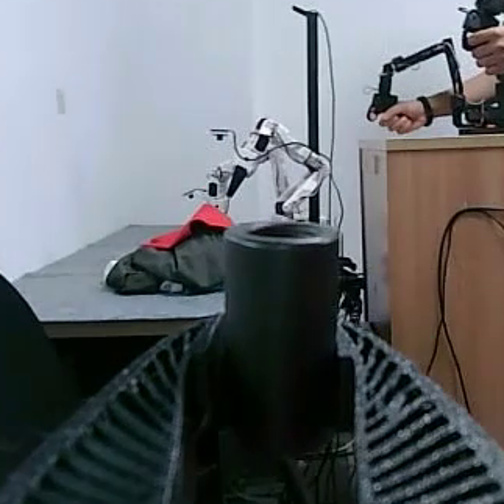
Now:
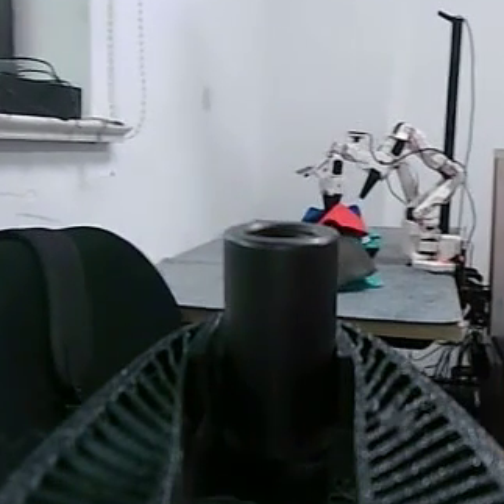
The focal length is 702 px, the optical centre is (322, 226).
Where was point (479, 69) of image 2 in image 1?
[338, 63]
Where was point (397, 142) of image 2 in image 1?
[260, 138]
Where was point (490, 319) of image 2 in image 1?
[367, 305]
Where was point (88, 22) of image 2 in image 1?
out of view
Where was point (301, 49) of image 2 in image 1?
[158, 48]
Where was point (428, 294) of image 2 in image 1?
hidden
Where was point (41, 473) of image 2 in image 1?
on the gripper
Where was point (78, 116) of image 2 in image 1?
out of view
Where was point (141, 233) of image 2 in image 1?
out of view
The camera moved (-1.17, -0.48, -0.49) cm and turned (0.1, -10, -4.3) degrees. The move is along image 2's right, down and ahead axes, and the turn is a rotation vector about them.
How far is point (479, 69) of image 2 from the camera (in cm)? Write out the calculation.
Same point in image 1: (338, 63)
Lens distortion: small
With the camera's turn undone = (338, 63) rotated by (-0.1, 10, 4.3) degrees = (475, 67)
Disparity in x = 475 - 479 = -4 px, too small to triangulate
Depth ≈ 204.2 cm
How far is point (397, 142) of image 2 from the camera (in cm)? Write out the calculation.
Same point in image 1: (260, 138)
Lens distortion: small
With the camera's turn undone = (260, 138) rotated by (-0.1, 10, 4.3) degrees = (389, 139)
Disparity in x = 389 - 397 = -8 px, too small to triangulate
Depth ≈ 137.1 cm
